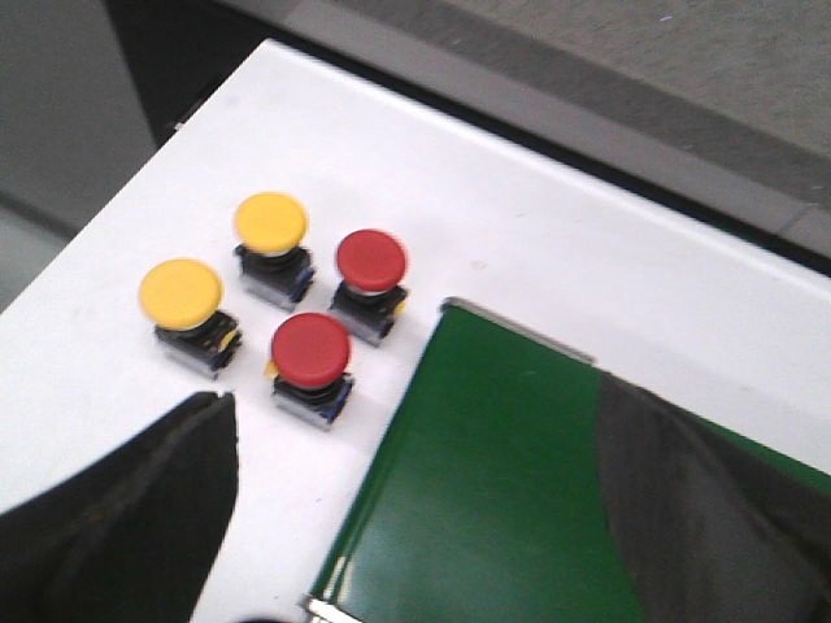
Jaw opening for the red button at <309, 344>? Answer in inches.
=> Roughly 1.4 inches.
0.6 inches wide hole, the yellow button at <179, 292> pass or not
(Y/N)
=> N.
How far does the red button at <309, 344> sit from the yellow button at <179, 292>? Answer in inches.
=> The distance is about 2.6 inches.
